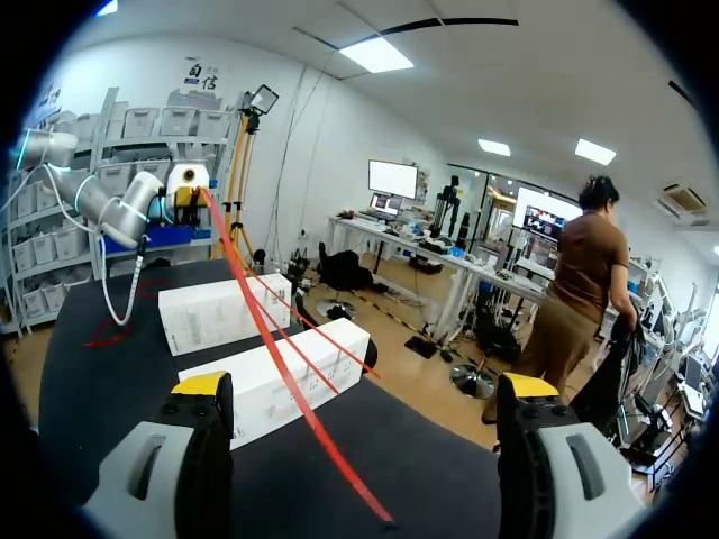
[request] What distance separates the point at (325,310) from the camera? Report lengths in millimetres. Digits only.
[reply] 2135
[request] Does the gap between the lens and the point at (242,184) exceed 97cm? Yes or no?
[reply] Yes
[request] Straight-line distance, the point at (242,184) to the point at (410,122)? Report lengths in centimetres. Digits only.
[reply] 347.3
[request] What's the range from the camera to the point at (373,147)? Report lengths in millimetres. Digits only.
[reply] 3414
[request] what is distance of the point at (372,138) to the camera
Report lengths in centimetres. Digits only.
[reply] 331.8
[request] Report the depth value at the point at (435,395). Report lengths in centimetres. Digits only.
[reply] 135.7
